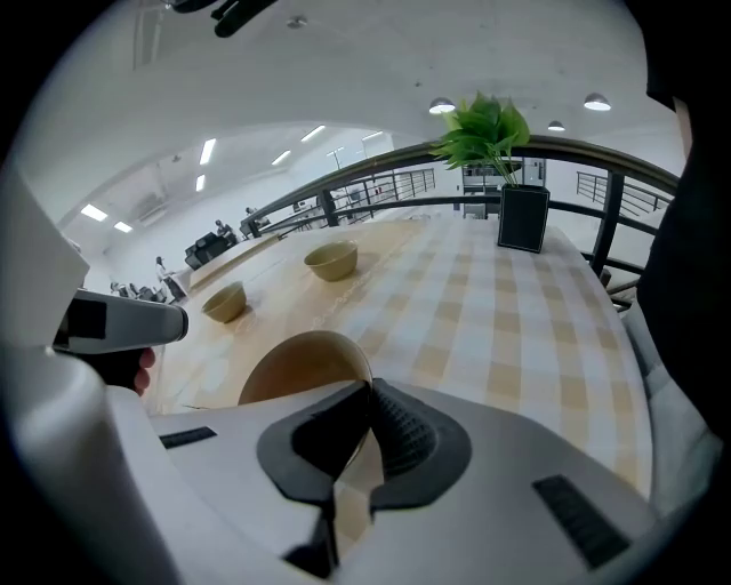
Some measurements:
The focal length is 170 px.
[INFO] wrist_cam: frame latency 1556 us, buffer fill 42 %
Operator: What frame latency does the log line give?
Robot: The frame latency is 1556 us.
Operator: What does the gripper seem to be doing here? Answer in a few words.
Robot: Gripping a bowl by its rim
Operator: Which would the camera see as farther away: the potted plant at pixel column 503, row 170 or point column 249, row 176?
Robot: Point column 249, row 176.
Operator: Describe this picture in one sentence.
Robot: A fisheye view from a gripper shows its black fingers at the rim of a bowl on a checked table, with two more bowls and a potted plant further back, in a bright white room with railings.
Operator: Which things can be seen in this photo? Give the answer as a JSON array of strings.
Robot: ["bowls", "potted plant", "checked table covering", "table", "black gripper fingers", "black railing", "ceiling lights", "person's fingers"]
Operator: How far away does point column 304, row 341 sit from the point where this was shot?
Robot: 0.146 m.
